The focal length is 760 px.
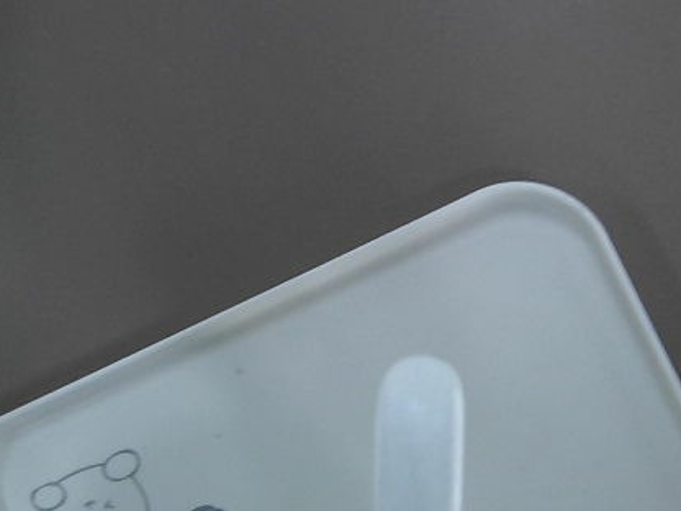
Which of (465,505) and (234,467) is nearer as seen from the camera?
(465,505)

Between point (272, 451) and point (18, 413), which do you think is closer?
point (272, 451)

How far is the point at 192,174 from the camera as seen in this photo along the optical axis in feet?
1.05

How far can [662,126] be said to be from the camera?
27.7 centimetres

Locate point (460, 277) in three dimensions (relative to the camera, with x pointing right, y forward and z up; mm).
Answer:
(46, 291, -9)

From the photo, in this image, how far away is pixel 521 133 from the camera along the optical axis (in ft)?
0.94

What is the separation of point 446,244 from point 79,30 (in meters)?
0.19

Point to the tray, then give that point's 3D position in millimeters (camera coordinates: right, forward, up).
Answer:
(311,411), at (-12, 308, -64)

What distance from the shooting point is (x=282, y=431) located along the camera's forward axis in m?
0.31

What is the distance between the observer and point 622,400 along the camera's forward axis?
0.28 metres

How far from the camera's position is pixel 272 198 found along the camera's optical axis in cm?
31.2

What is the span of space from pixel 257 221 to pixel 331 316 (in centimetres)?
5.0

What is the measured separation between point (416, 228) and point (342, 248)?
32mm

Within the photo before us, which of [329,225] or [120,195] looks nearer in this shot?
[329,225]

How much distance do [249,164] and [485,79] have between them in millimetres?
101

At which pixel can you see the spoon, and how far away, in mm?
[419, 492], 192 mm

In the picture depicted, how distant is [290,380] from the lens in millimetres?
309

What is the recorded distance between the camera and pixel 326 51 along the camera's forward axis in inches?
12.01

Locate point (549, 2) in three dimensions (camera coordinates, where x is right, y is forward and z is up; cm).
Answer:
(7.8, 28.5, 9.5)
